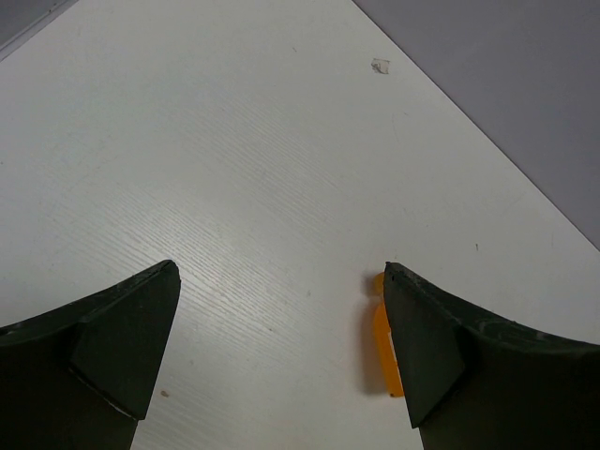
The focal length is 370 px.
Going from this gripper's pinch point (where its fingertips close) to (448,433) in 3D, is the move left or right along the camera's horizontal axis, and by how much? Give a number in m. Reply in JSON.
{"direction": "right", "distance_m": 0.042}

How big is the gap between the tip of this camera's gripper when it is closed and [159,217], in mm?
199

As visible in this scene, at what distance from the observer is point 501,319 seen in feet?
0.289

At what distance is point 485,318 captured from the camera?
0.287 feet

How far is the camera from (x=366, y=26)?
0.471 metres

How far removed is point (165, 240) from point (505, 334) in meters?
0.282

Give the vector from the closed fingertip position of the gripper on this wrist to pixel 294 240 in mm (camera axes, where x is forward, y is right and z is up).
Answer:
(217, 7, 5)

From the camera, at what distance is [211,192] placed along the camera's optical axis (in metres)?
0.338

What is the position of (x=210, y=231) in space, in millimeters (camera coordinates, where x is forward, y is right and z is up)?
(331, -74, -2)

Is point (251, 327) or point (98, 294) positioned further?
point (251, 327)

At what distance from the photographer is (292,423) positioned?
12.97 inches

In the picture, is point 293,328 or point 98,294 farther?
point 293,328

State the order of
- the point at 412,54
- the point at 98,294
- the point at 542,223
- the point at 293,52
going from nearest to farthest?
the point at 98,294 < the point at 293,52 < the point at 412,54 < the point at 542,223

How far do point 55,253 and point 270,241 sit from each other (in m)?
0.177

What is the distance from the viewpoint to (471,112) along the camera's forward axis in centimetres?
51.9

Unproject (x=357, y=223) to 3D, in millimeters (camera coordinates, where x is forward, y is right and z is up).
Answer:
(404, 71, 5)

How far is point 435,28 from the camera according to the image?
450 millimetres

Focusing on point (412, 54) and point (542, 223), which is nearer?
point (412, 54)

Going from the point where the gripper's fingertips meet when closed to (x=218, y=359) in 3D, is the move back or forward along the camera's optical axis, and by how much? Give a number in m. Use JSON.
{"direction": "forward", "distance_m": 0.163}

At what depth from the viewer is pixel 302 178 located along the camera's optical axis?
384 mm

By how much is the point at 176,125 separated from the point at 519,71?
410mm

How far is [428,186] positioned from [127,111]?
13.83 inches

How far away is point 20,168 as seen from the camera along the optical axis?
27.6cm

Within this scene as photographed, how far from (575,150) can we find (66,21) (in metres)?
0.609

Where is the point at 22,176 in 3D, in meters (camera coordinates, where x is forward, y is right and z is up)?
(0.276, -0.205, 0.039)

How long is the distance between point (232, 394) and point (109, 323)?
0.247 m

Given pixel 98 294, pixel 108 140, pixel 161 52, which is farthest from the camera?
pixel 161 52
